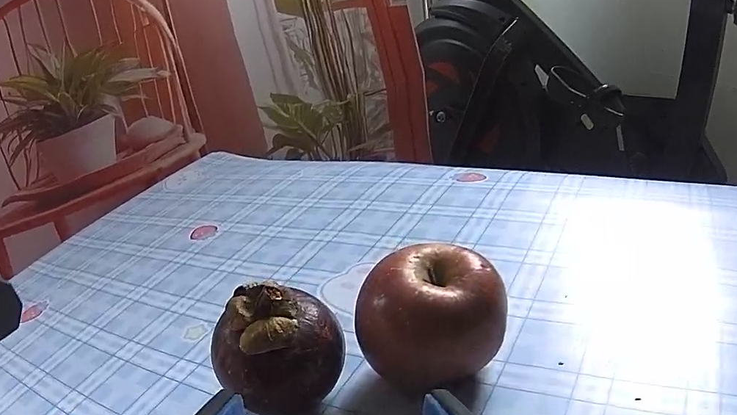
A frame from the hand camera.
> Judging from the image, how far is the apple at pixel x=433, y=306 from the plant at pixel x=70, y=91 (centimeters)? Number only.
81.5
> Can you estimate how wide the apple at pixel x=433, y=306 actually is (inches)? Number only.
2.5
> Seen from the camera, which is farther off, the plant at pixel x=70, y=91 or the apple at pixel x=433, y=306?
plant
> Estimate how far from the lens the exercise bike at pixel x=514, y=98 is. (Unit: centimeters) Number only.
105.6
